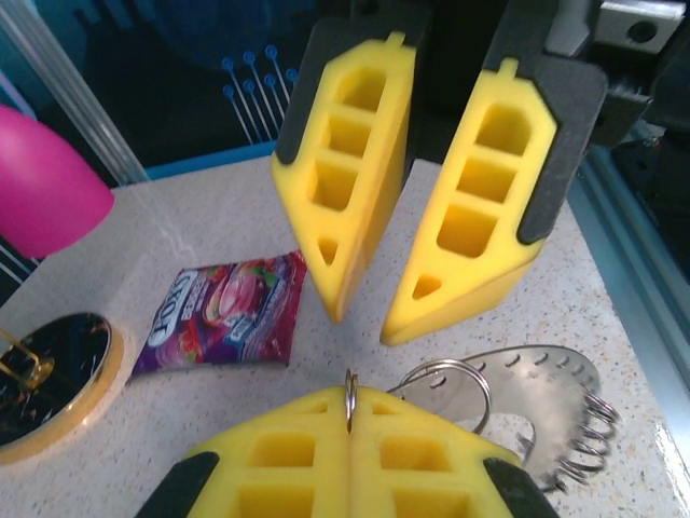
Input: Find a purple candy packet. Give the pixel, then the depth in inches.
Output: column 221, row 314, 14.9 inches
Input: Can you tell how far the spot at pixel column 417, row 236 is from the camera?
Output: roughly 3.6 inches
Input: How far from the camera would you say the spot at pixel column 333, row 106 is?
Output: roughly 3.8 inches
